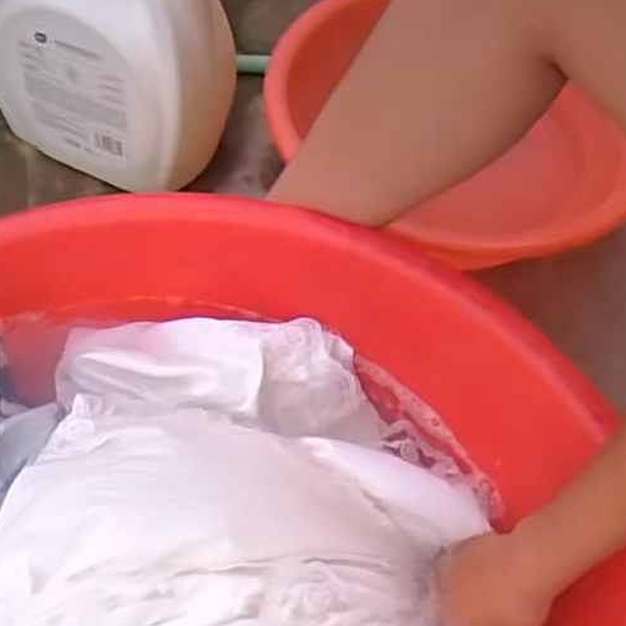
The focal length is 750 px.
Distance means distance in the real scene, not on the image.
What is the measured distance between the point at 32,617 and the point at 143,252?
9.90 inches

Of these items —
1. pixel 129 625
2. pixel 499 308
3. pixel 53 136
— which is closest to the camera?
pixel 129 625

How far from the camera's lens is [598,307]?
73.4cm

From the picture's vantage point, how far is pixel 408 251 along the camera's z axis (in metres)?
0.52

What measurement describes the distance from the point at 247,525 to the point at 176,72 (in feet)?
1.41

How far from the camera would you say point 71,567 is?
1.334ft

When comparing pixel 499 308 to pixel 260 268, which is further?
pixel 260 268

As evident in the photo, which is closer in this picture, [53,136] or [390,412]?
[390,412]

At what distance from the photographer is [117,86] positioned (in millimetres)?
676

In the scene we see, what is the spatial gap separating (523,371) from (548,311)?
0.869ft

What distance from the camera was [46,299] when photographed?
53.1cm

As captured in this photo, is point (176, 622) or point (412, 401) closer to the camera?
point (176, 622)

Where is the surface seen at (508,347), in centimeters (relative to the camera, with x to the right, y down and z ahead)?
(12.4, 2.3, 48.2)

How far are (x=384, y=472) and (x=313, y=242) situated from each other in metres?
0.16

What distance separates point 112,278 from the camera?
0.54m

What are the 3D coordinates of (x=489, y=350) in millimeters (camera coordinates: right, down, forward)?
(115, 25, 494)

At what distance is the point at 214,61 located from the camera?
719 mm

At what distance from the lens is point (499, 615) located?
45.7 cm

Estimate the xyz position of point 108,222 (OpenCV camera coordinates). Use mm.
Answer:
(-142, -62, 515)

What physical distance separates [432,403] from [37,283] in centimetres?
29.5

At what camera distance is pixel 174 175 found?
0.74m

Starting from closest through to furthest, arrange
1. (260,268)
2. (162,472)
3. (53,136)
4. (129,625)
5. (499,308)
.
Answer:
(129,625)
(162,472)
(499,308)
(260,268)
(53,136)

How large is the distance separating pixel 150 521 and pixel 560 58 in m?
0.32
